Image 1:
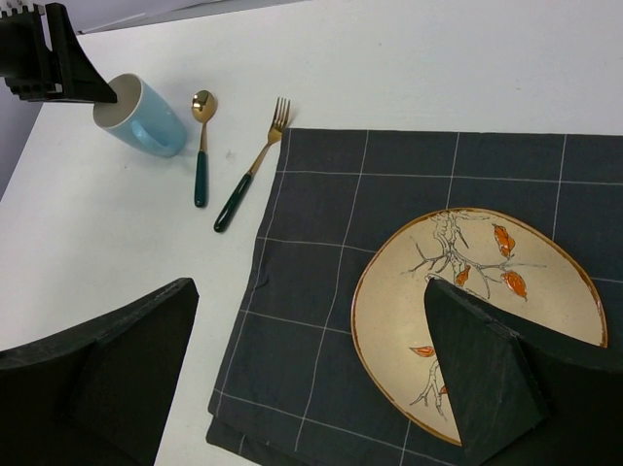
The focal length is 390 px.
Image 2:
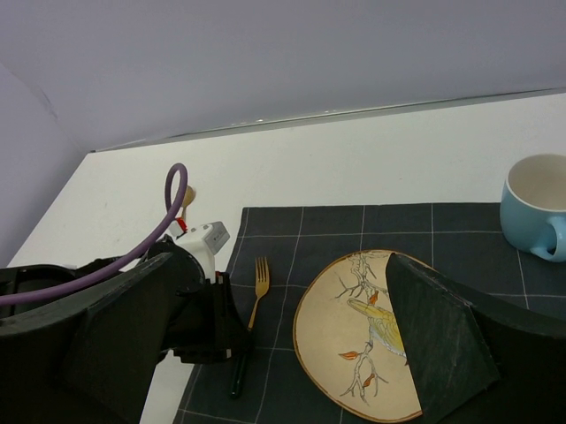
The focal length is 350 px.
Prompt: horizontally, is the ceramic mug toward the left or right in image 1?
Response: left

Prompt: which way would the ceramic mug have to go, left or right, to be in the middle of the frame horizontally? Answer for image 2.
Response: left

